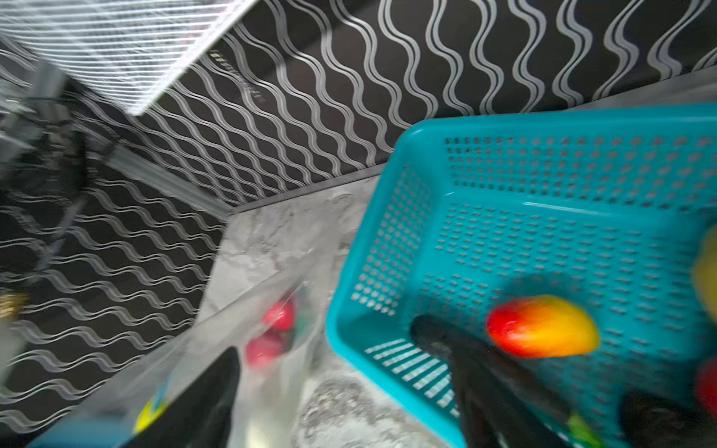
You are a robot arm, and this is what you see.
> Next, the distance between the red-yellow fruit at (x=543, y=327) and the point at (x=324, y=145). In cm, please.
39.9 cm
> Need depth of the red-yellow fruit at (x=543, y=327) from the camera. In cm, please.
21.3 cm
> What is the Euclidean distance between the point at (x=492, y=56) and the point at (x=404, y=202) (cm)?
19.4 cm
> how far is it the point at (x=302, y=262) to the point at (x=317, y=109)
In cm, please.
25.3 cm
